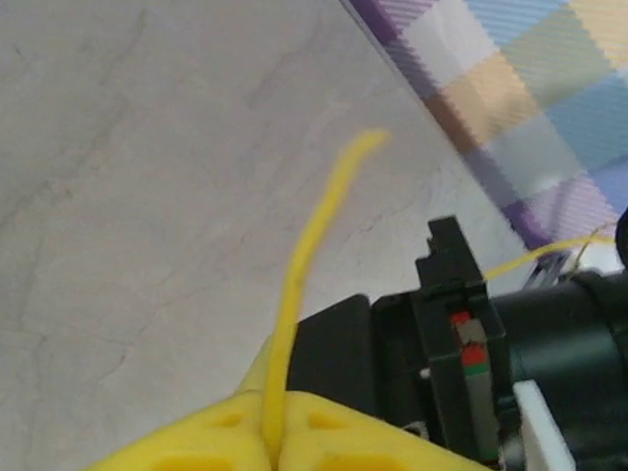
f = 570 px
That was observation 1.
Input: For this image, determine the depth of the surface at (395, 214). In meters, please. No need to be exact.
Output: 0.59 m
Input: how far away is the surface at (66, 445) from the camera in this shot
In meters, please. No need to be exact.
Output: 0.36 m
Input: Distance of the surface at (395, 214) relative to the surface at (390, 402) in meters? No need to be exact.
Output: 0.42 m
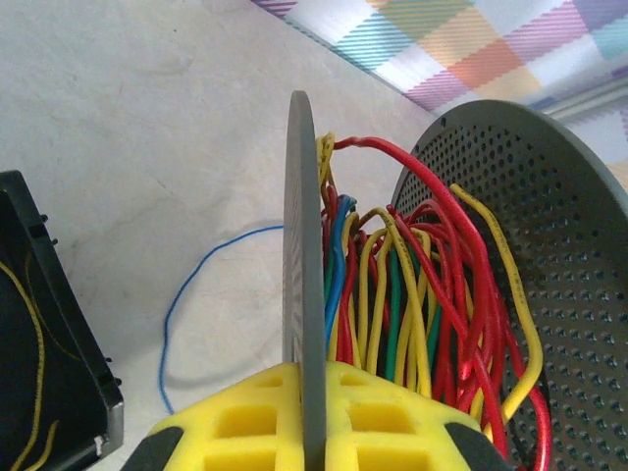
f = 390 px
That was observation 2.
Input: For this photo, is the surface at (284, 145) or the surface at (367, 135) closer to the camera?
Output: the surface at (284, 145)
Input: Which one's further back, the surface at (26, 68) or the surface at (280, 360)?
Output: the surface at (280, 360)
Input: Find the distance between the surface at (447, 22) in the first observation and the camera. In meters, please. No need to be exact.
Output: 0.68 m
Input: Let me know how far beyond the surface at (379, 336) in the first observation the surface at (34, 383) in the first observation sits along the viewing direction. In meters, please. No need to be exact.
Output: 0.15 m
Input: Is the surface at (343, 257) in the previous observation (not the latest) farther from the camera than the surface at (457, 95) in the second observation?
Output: no
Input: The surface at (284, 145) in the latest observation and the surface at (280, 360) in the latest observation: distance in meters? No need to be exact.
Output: 0.24 m
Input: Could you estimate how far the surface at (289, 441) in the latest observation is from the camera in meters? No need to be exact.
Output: 0.06 m
